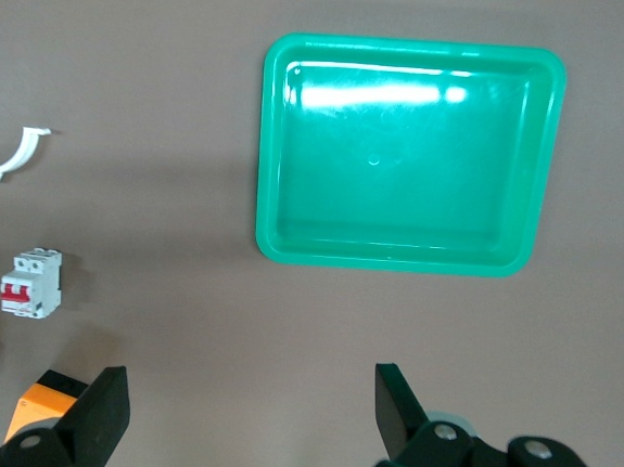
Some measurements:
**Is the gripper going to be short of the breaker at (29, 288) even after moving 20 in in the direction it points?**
No.

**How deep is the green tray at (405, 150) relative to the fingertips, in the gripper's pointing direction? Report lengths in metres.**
0.351 m.

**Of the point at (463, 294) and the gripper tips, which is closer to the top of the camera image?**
The point at (463, 294).

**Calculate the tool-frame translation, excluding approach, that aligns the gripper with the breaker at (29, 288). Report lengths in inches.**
10.9 in to the left, 2.3 in down.

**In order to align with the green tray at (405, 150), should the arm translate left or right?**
Right.

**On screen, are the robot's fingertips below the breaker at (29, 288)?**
Yes.

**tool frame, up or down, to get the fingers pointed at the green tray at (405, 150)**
Up.

